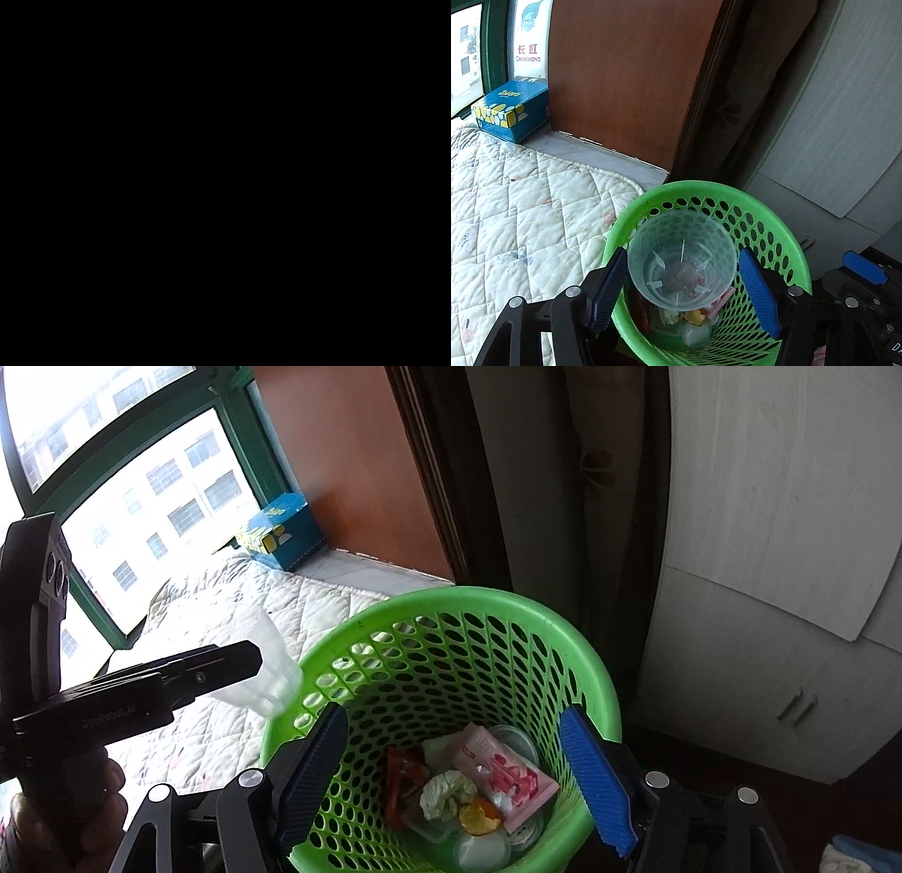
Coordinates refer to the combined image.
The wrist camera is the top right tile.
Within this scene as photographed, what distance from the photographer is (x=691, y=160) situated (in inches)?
30.15

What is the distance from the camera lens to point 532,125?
1.247ft

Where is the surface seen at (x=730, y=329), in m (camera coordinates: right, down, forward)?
(0.099, 0.267, 0.307)

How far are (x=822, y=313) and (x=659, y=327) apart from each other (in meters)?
0.337

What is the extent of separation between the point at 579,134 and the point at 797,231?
2.500 feet

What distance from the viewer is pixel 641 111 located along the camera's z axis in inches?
12.91

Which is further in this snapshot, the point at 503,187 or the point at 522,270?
the point at 503,187

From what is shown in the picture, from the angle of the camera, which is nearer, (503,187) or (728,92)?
(503,187)

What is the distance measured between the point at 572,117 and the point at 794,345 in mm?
458

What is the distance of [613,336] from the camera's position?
30.1 centimetres

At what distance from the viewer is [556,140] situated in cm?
39.5

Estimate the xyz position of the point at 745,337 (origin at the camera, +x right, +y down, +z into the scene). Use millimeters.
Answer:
(108, 242, 252)

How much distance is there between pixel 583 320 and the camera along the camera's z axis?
59 mm

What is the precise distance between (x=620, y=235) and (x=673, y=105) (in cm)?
20.3

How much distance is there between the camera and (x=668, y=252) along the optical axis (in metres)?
0.150

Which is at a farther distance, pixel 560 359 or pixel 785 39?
pixel 785 39

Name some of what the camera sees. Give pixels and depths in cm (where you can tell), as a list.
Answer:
- brown wooden panel (631, 51): 26.4 cm
- green perforated basket (716, 190): 30.8 cm
- blue tissue box (512, 112): 30.9 cm
- clear plastic cup (683, 262)
- quilted white mattress (495, 221)

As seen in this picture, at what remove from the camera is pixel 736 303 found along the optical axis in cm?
34.8
